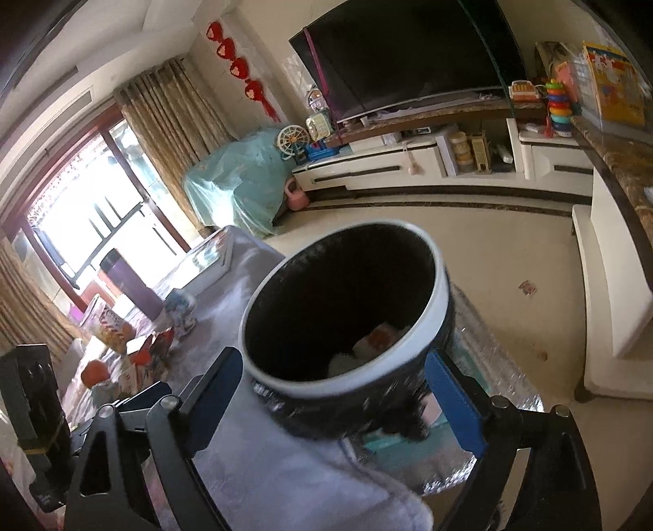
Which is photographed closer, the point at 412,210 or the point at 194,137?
the point at 412,210

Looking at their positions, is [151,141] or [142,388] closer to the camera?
[142,388]

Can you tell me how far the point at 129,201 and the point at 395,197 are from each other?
3281mm

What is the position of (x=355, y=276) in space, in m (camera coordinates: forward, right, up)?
(0.312, 0.029, 0.004)

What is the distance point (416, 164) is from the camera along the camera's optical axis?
111.3cm

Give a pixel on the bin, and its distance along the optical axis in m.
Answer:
[347, 306], 0.327 m

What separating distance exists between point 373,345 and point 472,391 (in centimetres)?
22.6

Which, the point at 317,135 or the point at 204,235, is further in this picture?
the point at 204,235

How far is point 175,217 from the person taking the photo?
85.71 inches

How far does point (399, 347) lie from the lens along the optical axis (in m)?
0.145

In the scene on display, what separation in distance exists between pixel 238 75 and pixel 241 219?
4.043 ft

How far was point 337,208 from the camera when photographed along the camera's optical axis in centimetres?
160.8

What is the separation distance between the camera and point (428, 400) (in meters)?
0.156

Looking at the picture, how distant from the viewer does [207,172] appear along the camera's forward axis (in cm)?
183.6

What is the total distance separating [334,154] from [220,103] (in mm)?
1633

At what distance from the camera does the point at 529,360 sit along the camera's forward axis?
18.04 inches

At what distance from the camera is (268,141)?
1672 millimetres

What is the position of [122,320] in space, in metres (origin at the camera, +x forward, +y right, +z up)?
(0.463, -0.524, -0.101)
